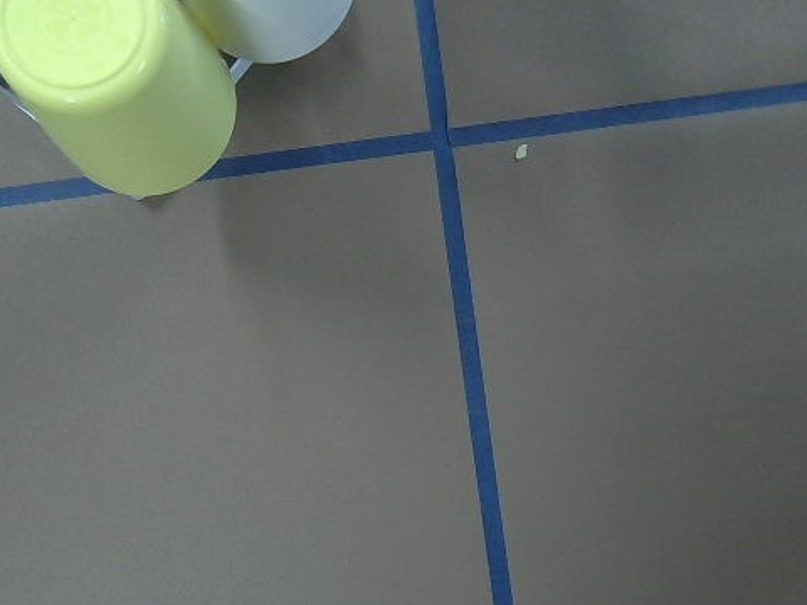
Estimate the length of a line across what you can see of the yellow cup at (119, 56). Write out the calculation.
True size ≈ 5.9 cm
Endpoints: (39, 121), (181, 7)
Apparent size = √((181 − 39)² + (121 − 7)²) = 182 px
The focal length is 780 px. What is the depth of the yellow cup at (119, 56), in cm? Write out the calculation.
Distance = focal length × true size / apparent size = 780 × 5.9 / 182 = 25.3 cm
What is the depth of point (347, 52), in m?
0.395
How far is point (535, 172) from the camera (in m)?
0.395
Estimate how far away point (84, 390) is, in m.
0.394
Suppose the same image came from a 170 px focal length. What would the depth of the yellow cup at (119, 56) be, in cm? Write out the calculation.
Distance = focal length × true size / apparent size = 170 × 5.9 / 182 = 5.5 cm
